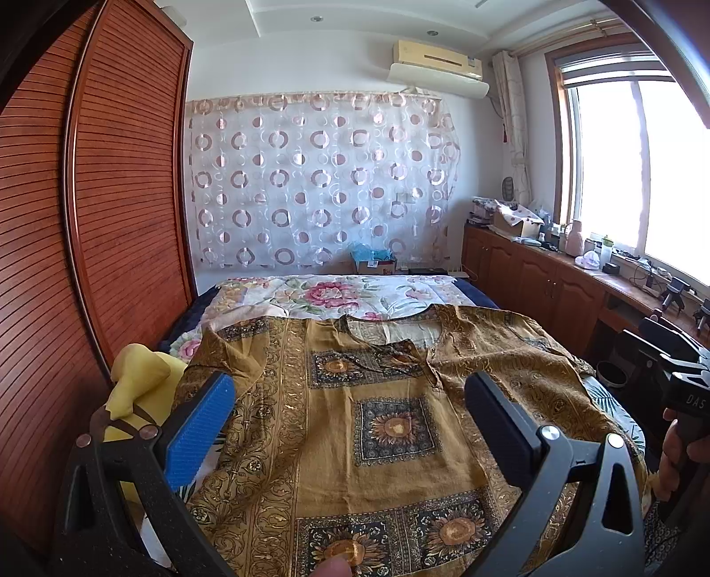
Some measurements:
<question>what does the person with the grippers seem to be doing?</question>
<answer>spreading out or folding a shirt</answer>
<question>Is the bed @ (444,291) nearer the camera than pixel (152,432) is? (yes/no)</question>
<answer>no</answer>
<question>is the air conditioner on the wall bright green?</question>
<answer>no, it's cream and white</answer>
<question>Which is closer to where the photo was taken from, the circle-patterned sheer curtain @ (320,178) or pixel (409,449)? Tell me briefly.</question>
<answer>Pretty sure it's pixel (409,449).</answer>
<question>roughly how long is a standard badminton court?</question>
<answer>a badminton court is about 13.4 metres long.</answer>
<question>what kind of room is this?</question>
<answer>a bedroom</answer>
